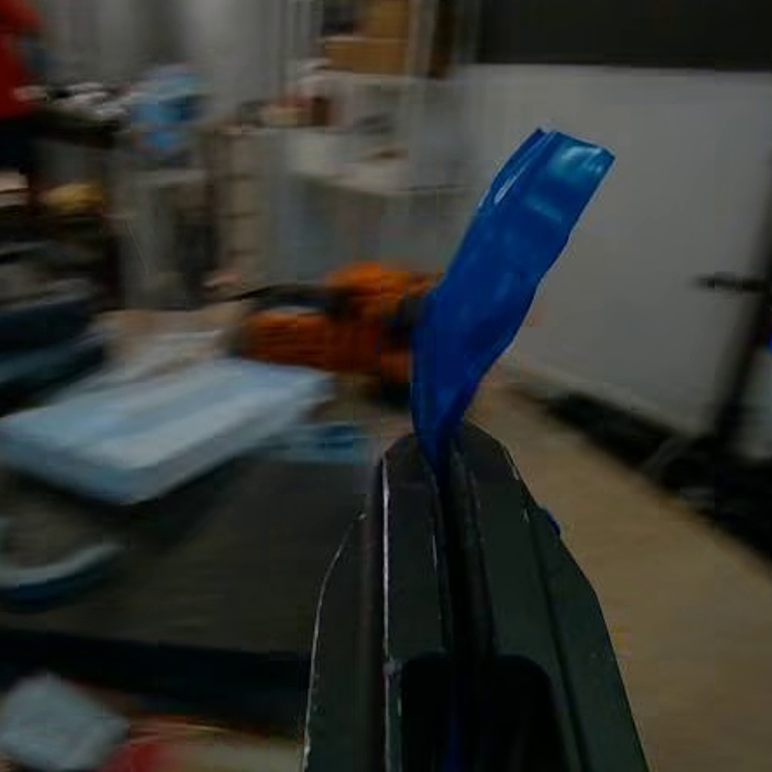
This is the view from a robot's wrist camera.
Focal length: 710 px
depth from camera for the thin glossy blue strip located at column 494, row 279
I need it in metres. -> about 0.087 m
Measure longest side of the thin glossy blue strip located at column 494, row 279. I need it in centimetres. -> about 4.2 cm
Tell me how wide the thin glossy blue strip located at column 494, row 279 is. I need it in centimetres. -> about 1.2 cm
